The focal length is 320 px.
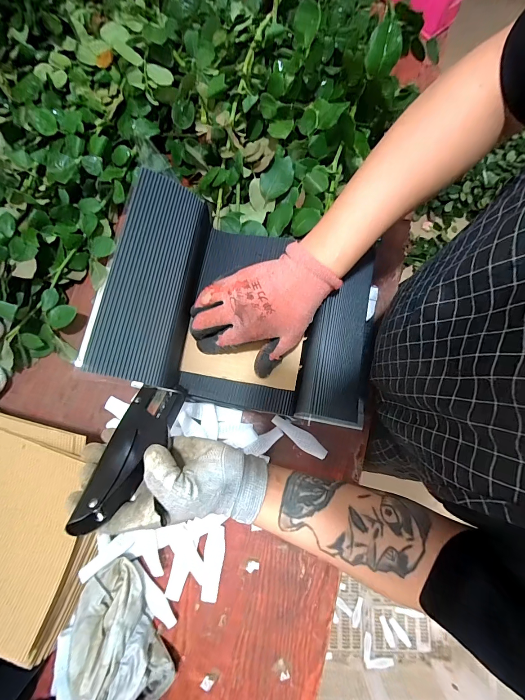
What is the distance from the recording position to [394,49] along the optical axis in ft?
1.31

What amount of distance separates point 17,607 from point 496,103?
68.0cm

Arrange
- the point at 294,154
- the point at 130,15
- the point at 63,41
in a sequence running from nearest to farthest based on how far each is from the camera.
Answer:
the point at 294,154, the point at 130,15, the point at 63,41

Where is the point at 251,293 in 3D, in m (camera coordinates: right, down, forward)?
(-0.011, -0.057, 0.323)

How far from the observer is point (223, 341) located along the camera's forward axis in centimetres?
34.9

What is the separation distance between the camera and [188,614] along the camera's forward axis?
422 mm

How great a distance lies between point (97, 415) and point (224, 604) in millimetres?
314

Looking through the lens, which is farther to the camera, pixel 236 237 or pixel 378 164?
pixel 236 237

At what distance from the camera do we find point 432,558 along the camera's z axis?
0.27m

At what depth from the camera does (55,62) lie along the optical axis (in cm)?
55.6

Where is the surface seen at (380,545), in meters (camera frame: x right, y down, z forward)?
(0.100, 0.166, 0.275)

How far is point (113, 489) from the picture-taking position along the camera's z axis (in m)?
0.26

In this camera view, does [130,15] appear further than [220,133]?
Yes

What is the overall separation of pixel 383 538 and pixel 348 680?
1220mm

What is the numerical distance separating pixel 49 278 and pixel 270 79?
1.418ft

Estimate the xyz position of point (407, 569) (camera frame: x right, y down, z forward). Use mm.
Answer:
(120, 182, 269)

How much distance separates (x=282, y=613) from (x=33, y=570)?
321 mm

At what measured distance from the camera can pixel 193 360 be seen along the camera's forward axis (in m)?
0.38

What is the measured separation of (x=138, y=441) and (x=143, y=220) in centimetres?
22.1

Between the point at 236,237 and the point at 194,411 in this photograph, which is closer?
the point at 236,237

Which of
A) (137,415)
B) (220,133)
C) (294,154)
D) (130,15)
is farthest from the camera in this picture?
(130,15)

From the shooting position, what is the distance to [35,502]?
46.5 centimetres

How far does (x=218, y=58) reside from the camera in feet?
1.61
